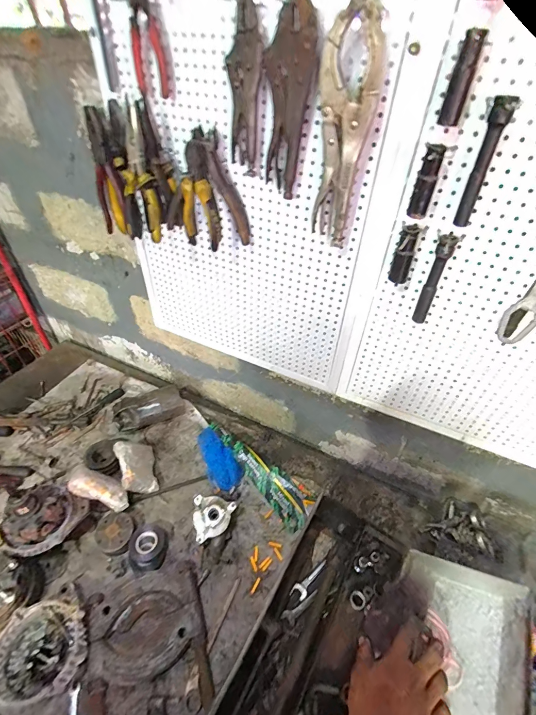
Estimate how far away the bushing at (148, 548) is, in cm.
73.8
